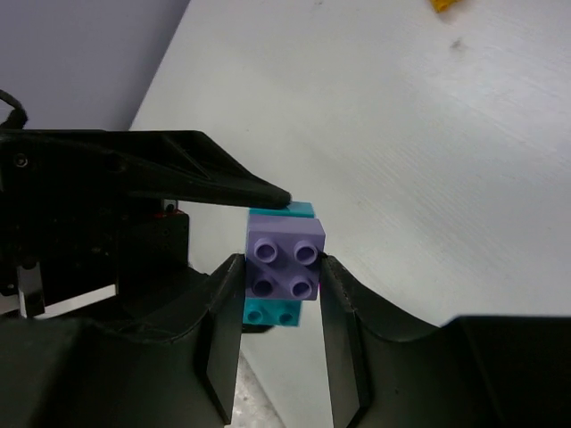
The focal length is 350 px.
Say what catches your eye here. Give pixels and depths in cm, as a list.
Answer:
- small lavender brick (284,259): 14.3 cm

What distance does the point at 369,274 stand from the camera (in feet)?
1.22

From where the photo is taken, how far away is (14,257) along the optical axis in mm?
156

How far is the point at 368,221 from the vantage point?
37.7cm

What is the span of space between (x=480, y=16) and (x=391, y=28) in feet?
0.29

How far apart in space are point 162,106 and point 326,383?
54.2 cm

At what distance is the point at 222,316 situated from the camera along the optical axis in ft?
0.31

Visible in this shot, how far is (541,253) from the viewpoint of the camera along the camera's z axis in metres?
0.28

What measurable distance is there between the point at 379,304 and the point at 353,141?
32.9cm

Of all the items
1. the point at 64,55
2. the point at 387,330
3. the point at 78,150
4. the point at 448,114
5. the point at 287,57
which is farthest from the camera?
the point at 64,55

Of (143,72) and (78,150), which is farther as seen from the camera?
(143,72)

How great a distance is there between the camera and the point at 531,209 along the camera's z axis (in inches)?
11.33

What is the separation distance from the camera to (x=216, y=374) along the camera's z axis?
86 millimetres

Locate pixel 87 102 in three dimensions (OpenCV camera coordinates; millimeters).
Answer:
(-383, -218, 686)

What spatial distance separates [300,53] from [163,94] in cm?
31.6

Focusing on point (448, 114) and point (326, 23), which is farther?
point (326, 23)

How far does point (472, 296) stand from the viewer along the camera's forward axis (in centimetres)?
31.0

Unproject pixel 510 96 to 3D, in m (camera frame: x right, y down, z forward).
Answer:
(0.199, -0.101, 0.303)
